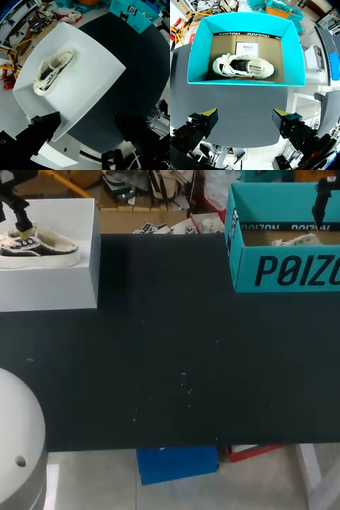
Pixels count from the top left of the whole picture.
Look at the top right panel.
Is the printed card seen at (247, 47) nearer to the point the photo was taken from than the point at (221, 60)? no
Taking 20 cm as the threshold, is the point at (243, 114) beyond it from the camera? yes
